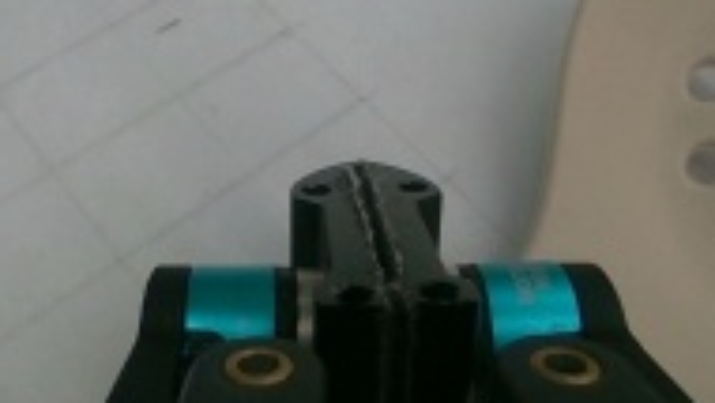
- Please tell me the depth of the surface at (408, 32) as seen from the camera. Measure in centimetres. Round it. Just the number.
= 15
- The surface at (709, 359) and the surface at (152, 43): which one is nearer to the camera?
= surface at (709, 359)
- Distance from camera to the surface at (690, 246): does it exceed 30 centimetres? Return a boolean.
= False
- Tell me: the surface at (122, 280) or the surface at (476, 111), which is nearer the camera?
= surface at (122, 280)
- Say how far the surface at (709, 359) is from the surface at (476, 111). Measure in centimetres. Round it. Just the number.
= 5
